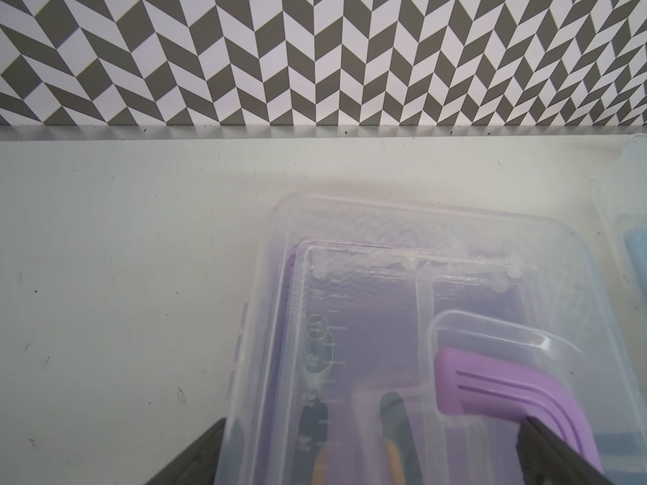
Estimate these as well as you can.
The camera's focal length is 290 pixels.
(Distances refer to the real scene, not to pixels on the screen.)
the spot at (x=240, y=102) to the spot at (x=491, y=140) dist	30.4cm
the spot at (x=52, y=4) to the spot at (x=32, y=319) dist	21.9cm
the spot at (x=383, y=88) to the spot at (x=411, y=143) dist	6.6cm
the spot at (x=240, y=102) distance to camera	31.5cm
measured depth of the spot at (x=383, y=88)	31.6cm
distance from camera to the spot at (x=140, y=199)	27.3cm
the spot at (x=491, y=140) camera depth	35.3cm
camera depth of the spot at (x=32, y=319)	21.3cm
